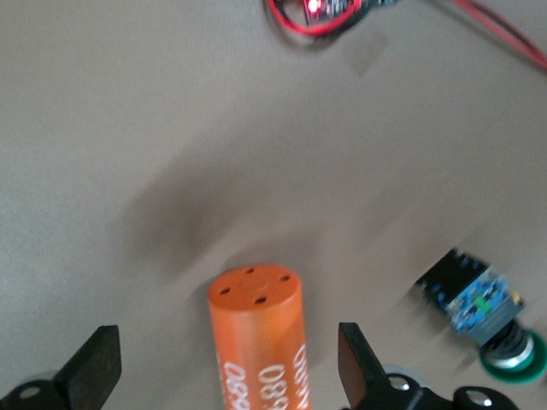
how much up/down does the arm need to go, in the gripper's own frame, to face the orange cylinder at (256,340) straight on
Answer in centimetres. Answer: I'd say 0.4 centimetres down.
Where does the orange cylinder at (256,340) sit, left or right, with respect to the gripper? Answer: Confirmed: right.
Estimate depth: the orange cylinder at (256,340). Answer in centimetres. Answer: It's roughly 16.4 centimetres from the lens.
